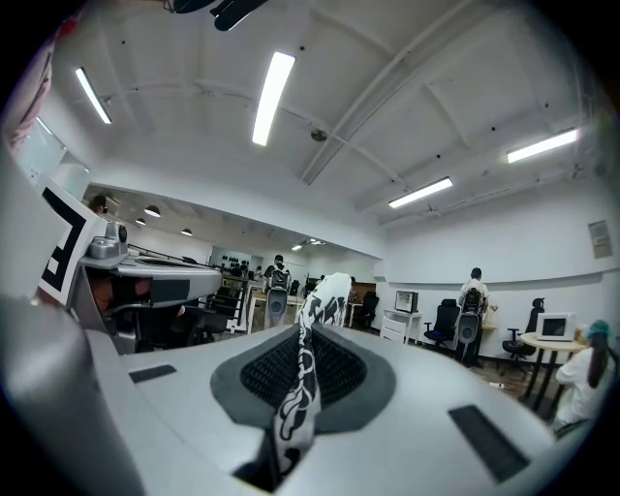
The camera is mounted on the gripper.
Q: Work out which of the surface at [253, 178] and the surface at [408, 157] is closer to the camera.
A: the surface at [408, 157]
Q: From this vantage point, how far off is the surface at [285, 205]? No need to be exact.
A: 2.7 m
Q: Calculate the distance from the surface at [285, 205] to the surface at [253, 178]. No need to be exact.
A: 0.8 m
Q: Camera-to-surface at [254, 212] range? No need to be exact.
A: 2.5 m
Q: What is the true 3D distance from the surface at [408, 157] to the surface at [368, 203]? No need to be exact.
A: 1.4 m
